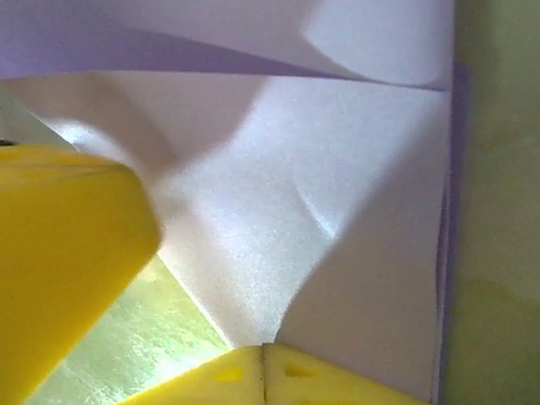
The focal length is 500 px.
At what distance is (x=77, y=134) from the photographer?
107 mm

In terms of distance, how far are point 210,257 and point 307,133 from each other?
37mm

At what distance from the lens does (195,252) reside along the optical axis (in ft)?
0.319

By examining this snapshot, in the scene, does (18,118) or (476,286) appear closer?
(476,286)

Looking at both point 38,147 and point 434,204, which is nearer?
point 434,204

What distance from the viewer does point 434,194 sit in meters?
0.060

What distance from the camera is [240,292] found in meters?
0.093

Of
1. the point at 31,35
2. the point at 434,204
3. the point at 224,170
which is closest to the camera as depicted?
the point at 434,204

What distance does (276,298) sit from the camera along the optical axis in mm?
87

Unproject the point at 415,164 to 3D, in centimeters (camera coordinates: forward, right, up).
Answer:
(6.0, 1.7, 0.5)

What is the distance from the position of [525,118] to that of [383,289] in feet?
0.102

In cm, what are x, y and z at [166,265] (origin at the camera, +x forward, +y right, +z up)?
(10.7, -2.2, -1.3)

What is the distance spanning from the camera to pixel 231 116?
0.250 ft

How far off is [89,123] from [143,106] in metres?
0.020

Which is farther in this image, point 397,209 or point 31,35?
point 31,35

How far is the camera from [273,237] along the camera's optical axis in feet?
0.267

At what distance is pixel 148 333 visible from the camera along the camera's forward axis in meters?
0.126

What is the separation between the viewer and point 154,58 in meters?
0.082

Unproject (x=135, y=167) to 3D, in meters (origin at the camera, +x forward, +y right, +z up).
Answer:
(0.098, -0.026, 0.007)

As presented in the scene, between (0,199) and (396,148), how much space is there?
0.050m

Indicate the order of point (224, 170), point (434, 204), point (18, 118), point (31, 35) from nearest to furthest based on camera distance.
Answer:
1. point (434, 204)
2. point (224, 170)
3. point (31, 35)
4. point (18, 118)

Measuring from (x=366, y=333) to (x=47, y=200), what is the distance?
0.164ft

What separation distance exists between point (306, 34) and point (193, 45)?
0.069ft
